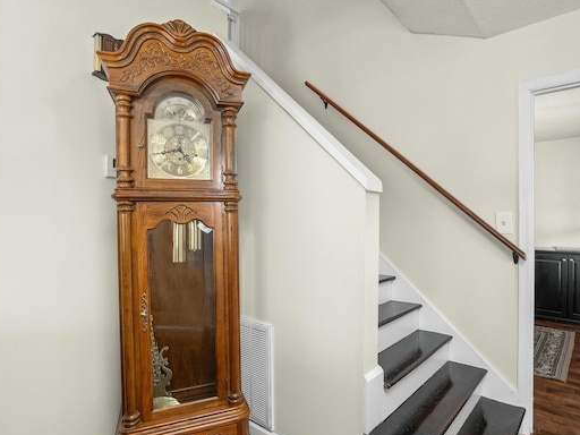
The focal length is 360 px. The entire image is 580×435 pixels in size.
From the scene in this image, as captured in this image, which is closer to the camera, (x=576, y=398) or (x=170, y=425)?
(x=170, y=425)

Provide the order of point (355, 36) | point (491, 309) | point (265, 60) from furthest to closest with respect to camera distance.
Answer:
1. point (265, 60)
2. point (355, 36)
3. point (491, 309)

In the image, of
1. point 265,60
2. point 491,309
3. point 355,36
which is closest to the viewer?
point 491,309

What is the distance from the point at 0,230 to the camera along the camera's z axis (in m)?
1.61

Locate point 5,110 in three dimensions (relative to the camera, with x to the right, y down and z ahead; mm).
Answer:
(-1204, -453, 1625)

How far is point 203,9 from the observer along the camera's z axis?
2217 mm

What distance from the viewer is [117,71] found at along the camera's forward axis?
1.46m

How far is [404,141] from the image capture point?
253 centimetres

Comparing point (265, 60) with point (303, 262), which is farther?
point (265, 60)

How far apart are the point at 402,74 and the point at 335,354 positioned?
193cm

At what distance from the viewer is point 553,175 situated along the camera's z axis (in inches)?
196

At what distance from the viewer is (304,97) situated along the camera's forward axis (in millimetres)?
3144

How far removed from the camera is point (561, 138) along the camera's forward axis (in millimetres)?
4900

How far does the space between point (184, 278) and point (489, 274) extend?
5.82 ft

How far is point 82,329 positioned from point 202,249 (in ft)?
2.41

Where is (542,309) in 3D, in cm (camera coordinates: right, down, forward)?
(324, 119, 449)

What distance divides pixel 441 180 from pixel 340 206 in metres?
1.03

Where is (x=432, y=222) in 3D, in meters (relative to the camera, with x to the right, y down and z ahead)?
(0.96, 0.04, 2.42)

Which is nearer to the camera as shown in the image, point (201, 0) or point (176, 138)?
point (176, 138)

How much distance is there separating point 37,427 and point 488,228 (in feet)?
8.15

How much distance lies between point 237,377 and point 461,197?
5.57ft

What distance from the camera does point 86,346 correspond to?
1823 millimetres

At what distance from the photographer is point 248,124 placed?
6.85 ft
